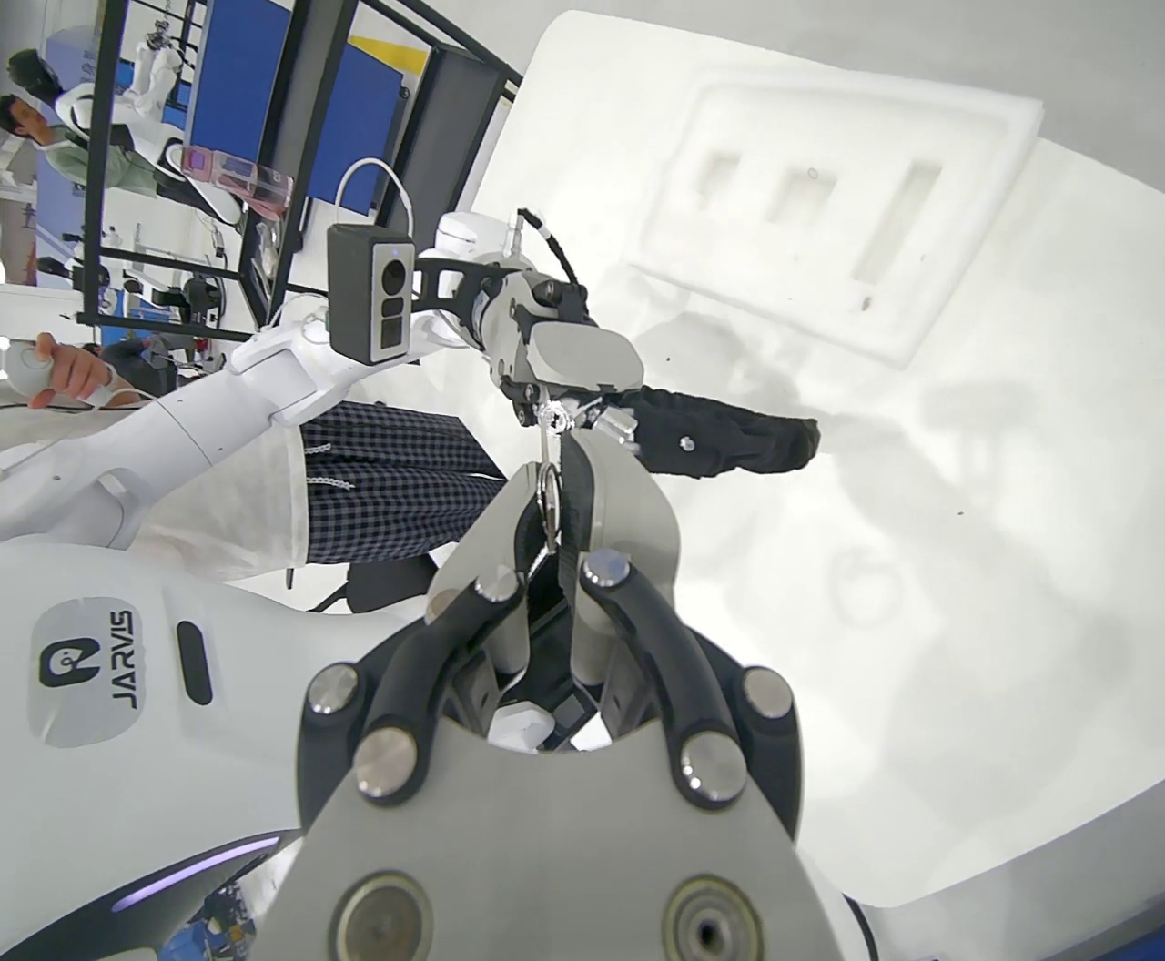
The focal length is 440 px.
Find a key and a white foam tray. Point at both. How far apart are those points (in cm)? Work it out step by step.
Key: at (551, 511), depth ≈ 11.9 cm
White foam tray: at (839, 199), depth ≈ 36.2 cm
Offset in the image plane ≈ 34.4 cm
Depth offset = 36.2 - 11.9 = 24.3 cm
Distance = sqrt(offset in the image plane^2 + depth offset^2) = sqrt(34.4^2 + 24.3^2) = 42.1 cm
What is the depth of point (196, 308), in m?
4.05
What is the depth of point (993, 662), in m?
0.32
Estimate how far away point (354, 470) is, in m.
0.86
